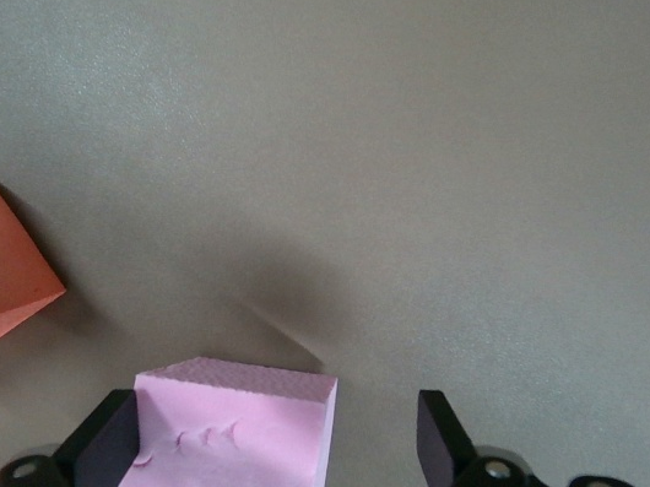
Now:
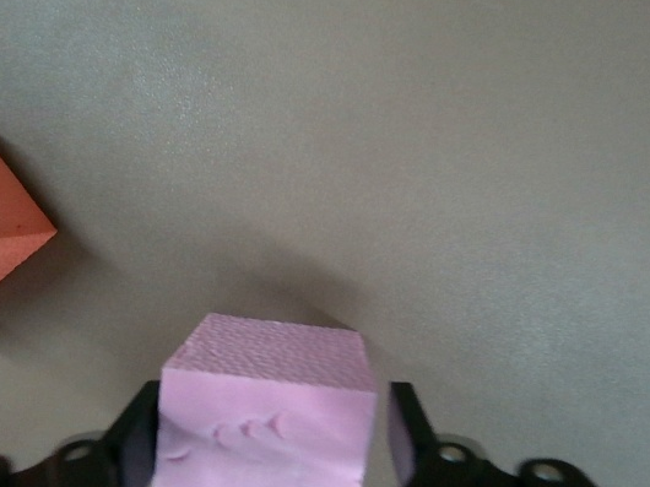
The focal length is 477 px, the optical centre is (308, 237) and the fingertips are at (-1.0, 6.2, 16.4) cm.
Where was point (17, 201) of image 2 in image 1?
[34, 264]
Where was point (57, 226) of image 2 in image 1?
[66, 284]
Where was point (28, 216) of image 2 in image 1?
[43, 278]
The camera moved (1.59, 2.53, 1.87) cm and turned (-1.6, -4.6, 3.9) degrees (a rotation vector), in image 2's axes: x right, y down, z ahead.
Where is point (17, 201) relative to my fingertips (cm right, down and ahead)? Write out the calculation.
Match in image 1: (34, 264)
Lens distortion: small
Without the rotation = (34, 264) rotated by (1.6, 4.6, -3.9) degrees = (85, 266)
Disparity in x = 85 - 17 = 68 px
Pixels from centre = 85 - 308 = -223 px
Depth = (focal length * move right - pixels from centre * move ahead) / disparity = (477 * 1.59 - (-223) * 1.87) / 68 = (758.43 - (-417.01)) / 68 = 1175.44 / 68 = 17.3 cm
Right of the camera = (x - centre x) * depth / focal length = (17 - 308) * 17.3 / 477 = -10.6 cm
Down from the camera = (y - centre y) * depth / focal length = (201 - 237) * 17.3 / 477 = -1.3 cm
Offset = (right, down, depth) - fingertips = (-10.6, -1.3, 17.3) - (-1.0, 6.2, 16.4) = (-9.6, -7.5, 0.9) cm
Between the fingers? no
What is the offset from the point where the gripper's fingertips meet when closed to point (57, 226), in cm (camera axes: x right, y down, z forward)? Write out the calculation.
Match in image 1: (66, 284)
Lens distortion: small
Without the rotation = (66, 284) rotated by (1.6, 4.6, -3.9) degrees = (116, 284)
Disparity in x = 116 - 57 = 59 px
Pixels from centre = 116 - 308 = -192 px
Depth = (focal length * move right - pixels from centre * move ahead) / disparity = (477 * 1.59 - (-192) * 1.87) / 59 = (758.43 - (-359.04)) / 59 = 1117.47 / 59 = 18.9 cm
Right of the camera = (x - centre x) * depth / focal length = (57 - 308) * 18.9 / 477 = -9.9 cm
Down from the camera = (y - centre y) * depth / focal length = (226 - 237) * 18.9 / 477 = -0.4 cm
Offset = (right, down, depth) - fingertips = (-9.9, -0.4, 18.9) - (-1.0, 6.2, 16.4) = (-8.9, -6.6, 2.5) cm
Between the fingers? no
